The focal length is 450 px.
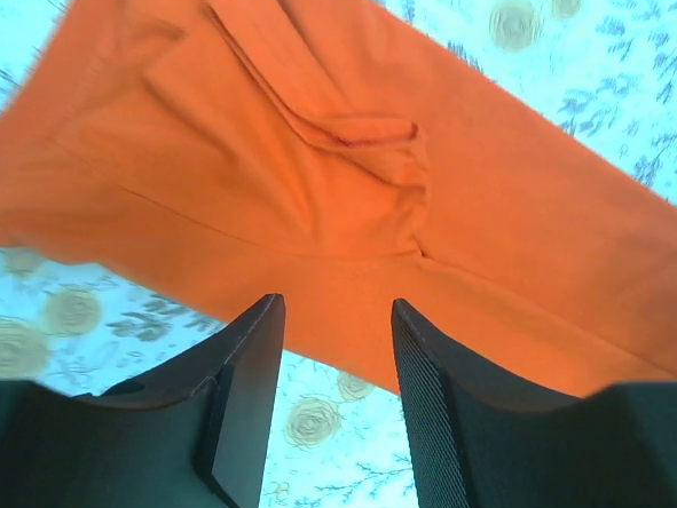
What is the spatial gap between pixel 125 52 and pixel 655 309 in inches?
15.89

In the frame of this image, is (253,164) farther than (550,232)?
No

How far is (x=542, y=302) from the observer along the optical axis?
318 millimetres

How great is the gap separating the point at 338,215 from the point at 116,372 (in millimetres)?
160

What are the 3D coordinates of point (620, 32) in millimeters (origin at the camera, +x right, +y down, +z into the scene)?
(191, -150, 300)

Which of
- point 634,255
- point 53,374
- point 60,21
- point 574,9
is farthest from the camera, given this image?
point 634,255

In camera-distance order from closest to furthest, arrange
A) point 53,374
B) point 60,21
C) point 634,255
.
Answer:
point 60,21
point 53,374
point 634,255

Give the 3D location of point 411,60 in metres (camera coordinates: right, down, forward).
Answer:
(0.043, -0.115, 0.265)

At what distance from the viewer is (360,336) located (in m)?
0.29

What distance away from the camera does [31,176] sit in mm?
230

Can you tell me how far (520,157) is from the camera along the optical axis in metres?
0.29

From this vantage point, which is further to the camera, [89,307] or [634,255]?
[634,255]

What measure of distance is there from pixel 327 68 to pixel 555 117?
0.16 m

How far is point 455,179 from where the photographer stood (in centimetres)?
28.4

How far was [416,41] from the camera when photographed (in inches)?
10.41

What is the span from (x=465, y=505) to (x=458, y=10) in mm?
282

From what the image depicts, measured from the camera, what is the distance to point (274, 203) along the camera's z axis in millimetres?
261

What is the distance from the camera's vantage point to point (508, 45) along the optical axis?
28.3 cm

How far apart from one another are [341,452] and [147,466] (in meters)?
0.28

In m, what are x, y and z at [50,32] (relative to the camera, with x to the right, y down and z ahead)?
(-0.146, -0.113, 0.225)

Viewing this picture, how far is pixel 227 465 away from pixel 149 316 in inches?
8.01

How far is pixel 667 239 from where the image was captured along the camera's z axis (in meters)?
0.33
